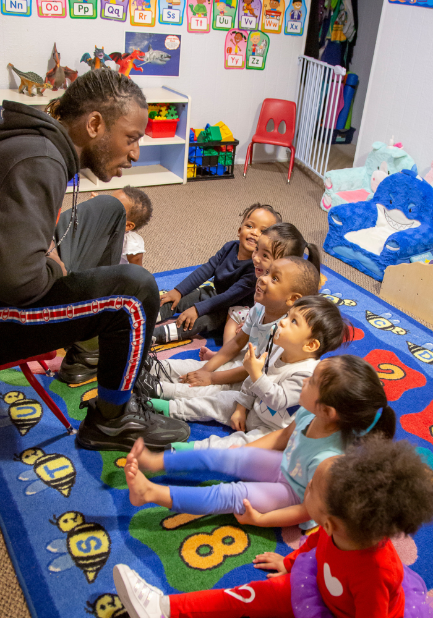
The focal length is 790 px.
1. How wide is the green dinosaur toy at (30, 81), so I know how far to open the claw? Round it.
0.1 m
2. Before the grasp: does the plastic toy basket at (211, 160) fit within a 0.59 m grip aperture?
yep
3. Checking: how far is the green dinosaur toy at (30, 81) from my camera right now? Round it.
3.6 m
